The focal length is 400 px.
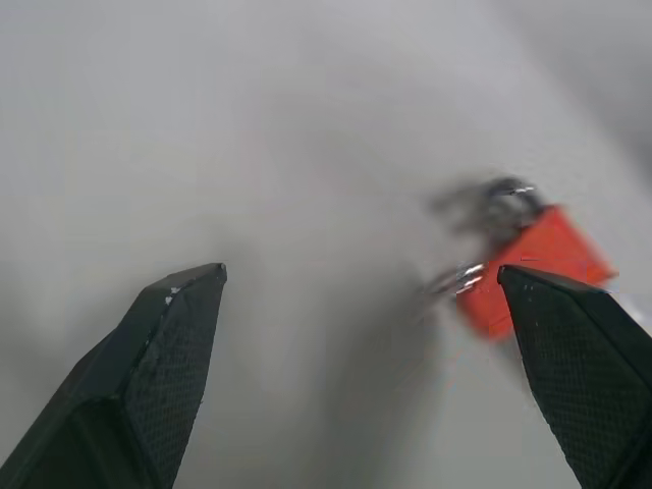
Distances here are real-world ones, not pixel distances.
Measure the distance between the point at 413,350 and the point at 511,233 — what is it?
0.167 ft

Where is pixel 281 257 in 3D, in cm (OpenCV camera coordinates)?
(-1.2, 0.3, 10.9)

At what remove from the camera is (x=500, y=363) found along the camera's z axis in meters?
0.11

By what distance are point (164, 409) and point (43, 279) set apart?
0.178ft

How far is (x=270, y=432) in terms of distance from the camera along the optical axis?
0.289 feet

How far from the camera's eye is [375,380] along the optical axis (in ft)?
0.33

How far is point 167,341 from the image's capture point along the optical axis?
0.07 metres

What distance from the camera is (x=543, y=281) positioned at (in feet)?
0.27

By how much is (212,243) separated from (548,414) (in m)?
0.09

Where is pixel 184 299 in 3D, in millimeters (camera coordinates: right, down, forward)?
(-26, 10, 76)

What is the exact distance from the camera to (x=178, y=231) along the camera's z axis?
105 millimetres

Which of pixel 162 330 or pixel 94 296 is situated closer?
pixel 162 330

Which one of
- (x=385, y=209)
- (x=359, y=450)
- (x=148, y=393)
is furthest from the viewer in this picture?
(x=385, y=209)

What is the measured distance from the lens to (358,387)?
0.329 ft

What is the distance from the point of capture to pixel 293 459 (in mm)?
87

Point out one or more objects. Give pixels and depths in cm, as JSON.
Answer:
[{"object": "holder", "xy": [551, 245], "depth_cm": 11.2}]

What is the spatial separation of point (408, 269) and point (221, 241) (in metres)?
0.05

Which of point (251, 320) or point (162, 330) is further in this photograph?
point (251, 320)
